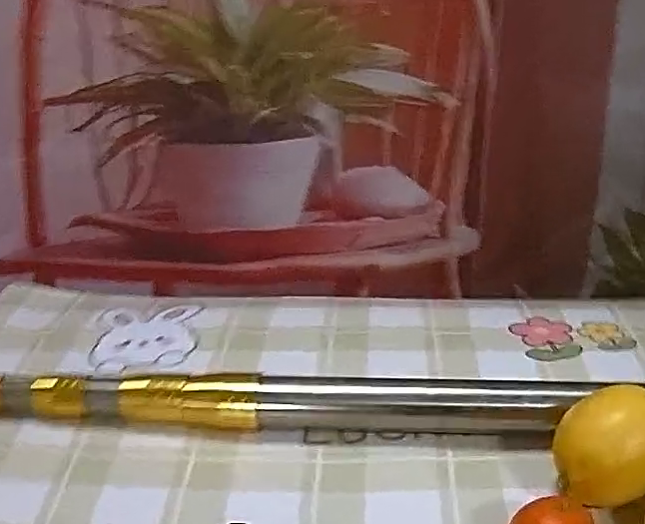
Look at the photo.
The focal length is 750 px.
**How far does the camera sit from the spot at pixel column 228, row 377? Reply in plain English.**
Close to 38.8 centimeters.

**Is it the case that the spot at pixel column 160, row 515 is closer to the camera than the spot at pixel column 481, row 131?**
Yes

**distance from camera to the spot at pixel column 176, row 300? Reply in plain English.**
The camera is 54.1 centimeters from the spot at pixel column 176, row 300.

